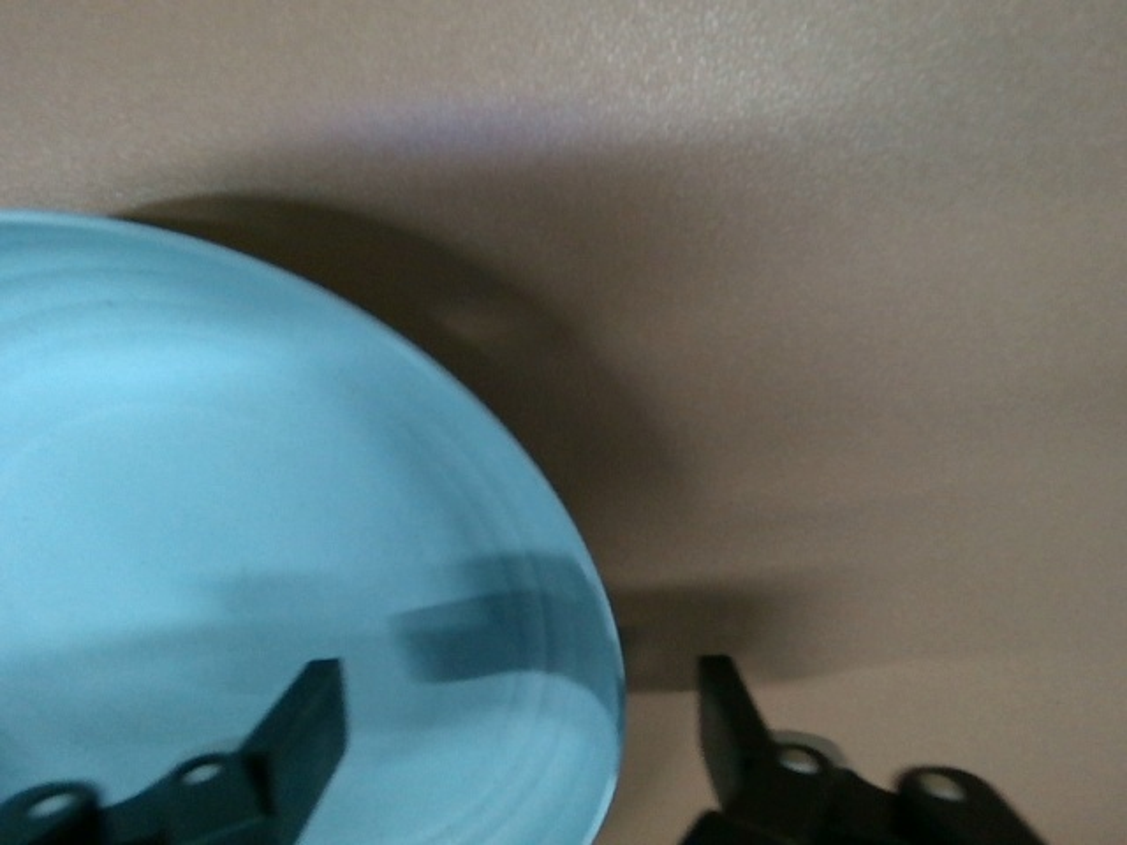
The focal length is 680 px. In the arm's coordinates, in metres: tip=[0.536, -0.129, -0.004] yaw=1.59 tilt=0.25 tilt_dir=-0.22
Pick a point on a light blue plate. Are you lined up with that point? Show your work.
Light blue plate: pixel (228, 529)
Where the gripper would land: (524, 667)
Gap right in the picture ≈ -0.068 m
Gap up in the picture ≈ 0.036 m
Picture right, in the arm's axes = (cos(yaw), sin(yaw)) = (cos(1.59), sin(1.59)) = (-0.019, 1.000)
Picture up, in the arm's axes = (-sin(yaw), cos(yaw)) = (-1.000, -0.019)
Move = gap right × picture right + gap up × picture up = -0.068 × (-0.019, 1.000) + 0.036 × (-1.000, -0.019) = (-0.035, -0.069) m
Goal = tip + move = (0.536, -0.129) + (-0.035, -0.069) = (0.501, -0.198) m
Distance to move = √((-0.035)² + (-0.069)²) = 0.077 m
Lined up (within 0.02 m)? 0.077 ≥ 0.02, so no
